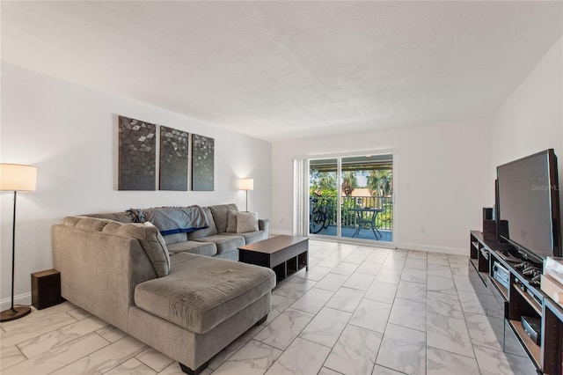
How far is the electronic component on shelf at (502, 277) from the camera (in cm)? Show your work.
Opposite edges: (494, 261), (508, 289)
Actual size ≈ 26.8 cm
Size in pixels = √((508 - 494)² + (289 - 261)²) = 31 px
Focal length ≈ 250 px
Depth = focal length · actual size / size in pixels = 250 · 26.8 / 31 = 216.1 cm
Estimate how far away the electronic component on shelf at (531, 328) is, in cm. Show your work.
Opposite edges: (536, 318), (536, 345)
Actual size ≈ 17.2 cm
Size in pixels = 345 - 318 = 27 px
Depth = focal length · actual size / size in pixels = 250 · 17.2 / 27 = 159.3 cm
